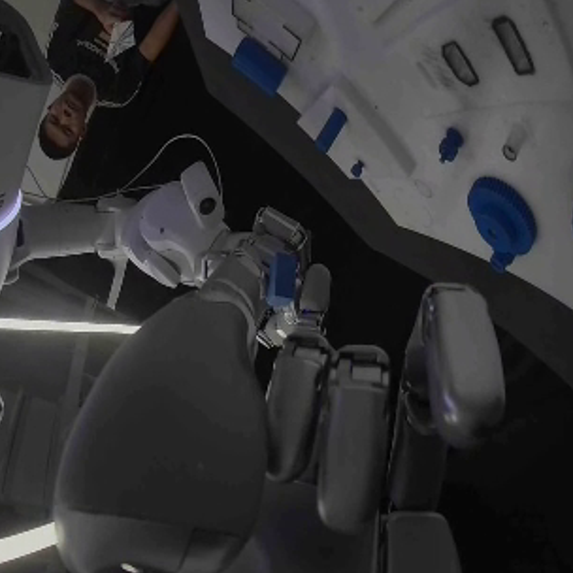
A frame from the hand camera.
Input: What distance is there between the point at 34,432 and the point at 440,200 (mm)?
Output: About 3609 millimeters.
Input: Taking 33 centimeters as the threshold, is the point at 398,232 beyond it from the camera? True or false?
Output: true
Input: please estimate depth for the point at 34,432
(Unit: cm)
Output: Looks like 173.8 centimeters.
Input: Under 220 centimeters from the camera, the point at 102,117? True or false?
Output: true
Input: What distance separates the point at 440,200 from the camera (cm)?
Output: It's about 25.2 centimeters away.
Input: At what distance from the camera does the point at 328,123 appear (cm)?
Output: About 24.7 centimeters.
